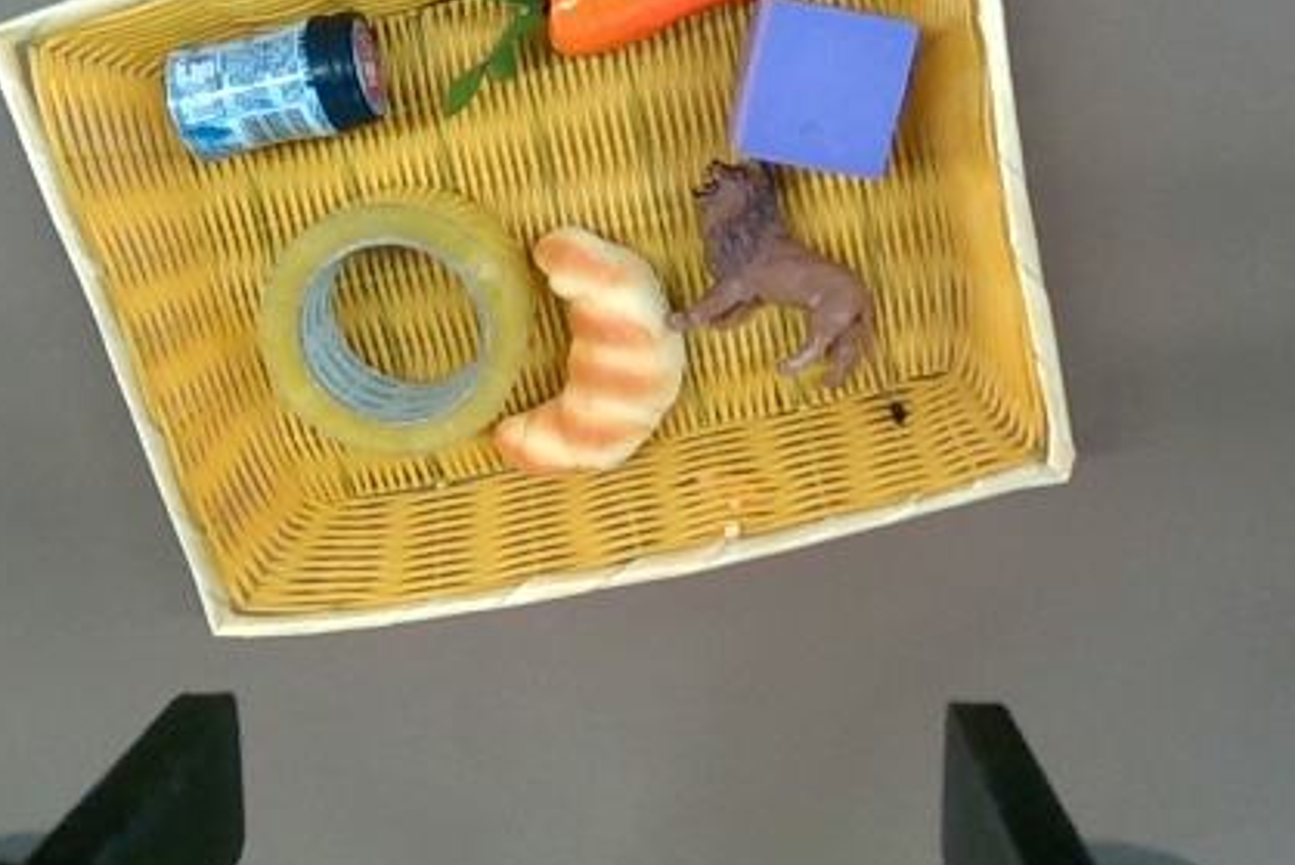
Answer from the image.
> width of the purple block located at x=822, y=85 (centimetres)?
6.1 centimetres
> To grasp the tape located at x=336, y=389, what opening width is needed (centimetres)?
About 11.5 centimetres across.
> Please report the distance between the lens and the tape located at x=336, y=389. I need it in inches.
The depth is 20.5 inches.
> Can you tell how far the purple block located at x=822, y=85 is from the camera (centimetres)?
Its depth is about 46.5 centimetres.
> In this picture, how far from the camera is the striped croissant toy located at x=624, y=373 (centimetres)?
Maybe 52.6 centimetres.
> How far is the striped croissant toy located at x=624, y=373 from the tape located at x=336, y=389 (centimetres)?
Best guess: 12.5 centimetres.
